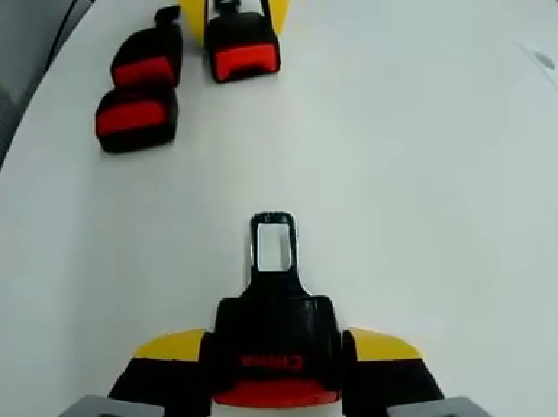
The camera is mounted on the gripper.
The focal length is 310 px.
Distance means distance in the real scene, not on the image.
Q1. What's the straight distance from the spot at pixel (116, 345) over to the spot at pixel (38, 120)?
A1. 21.4 cm

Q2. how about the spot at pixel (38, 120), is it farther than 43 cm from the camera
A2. no

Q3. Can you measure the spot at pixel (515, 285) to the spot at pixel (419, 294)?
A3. 7.0 cm

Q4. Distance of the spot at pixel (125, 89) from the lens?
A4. 17.3 cm

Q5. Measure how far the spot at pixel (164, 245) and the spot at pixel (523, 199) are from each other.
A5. 23.8 cm

